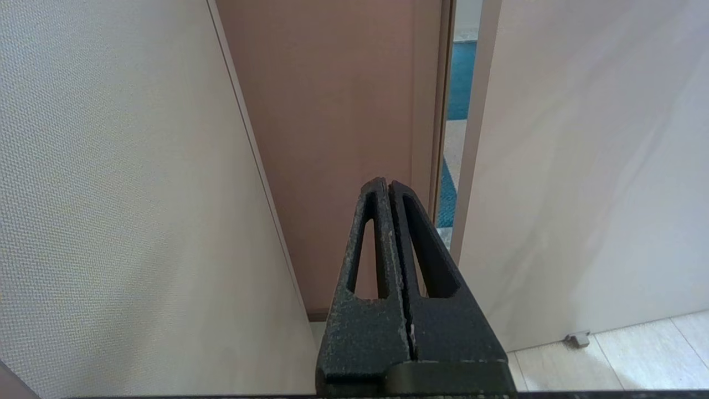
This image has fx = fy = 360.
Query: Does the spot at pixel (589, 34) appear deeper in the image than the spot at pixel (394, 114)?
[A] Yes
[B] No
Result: B
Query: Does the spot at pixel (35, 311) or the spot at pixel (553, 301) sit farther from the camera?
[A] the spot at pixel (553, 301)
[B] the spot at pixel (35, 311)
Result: A
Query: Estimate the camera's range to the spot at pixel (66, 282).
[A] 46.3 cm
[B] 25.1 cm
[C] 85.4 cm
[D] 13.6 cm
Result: B
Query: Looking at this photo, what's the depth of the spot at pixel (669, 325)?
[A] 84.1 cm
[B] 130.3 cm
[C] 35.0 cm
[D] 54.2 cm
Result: A
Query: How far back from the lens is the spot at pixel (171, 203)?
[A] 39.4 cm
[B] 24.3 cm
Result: A
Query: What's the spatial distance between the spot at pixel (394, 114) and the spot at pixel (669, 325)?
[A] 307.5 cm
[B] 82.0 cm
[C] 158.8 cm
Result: B
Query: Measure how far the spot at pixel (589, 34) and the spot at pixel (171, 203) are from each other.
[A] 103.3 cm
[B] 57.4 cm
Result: B
